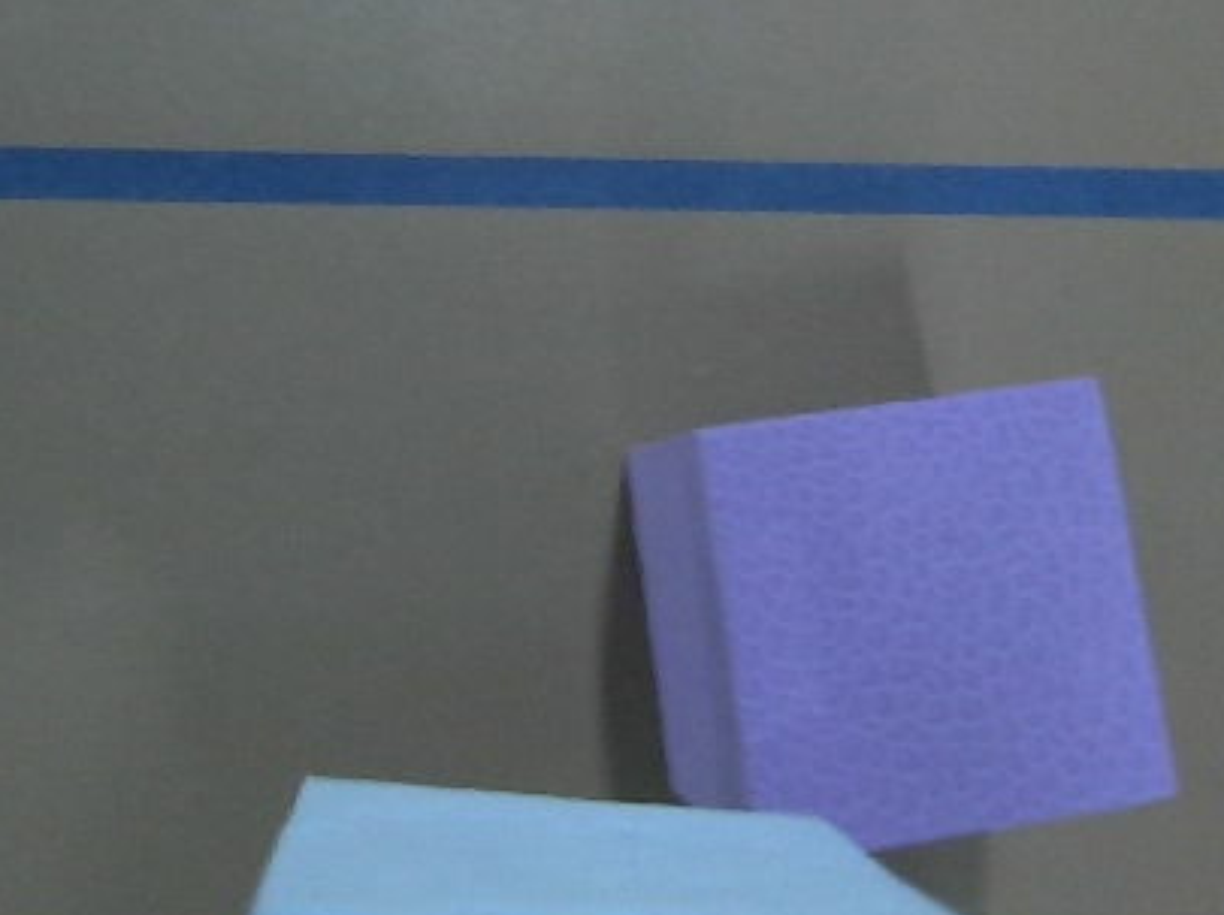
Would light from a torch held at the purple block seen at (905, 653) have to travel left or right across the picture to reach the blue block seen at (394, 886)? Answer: Left.
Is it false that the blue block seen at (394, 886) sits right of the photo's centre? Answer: Yes.
